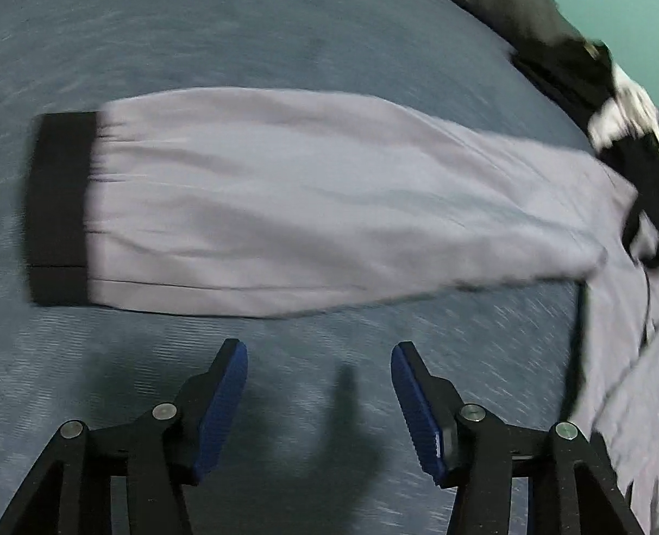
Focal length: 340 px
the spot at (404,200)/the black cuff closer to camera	the black cuff
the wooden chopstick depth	not in frame
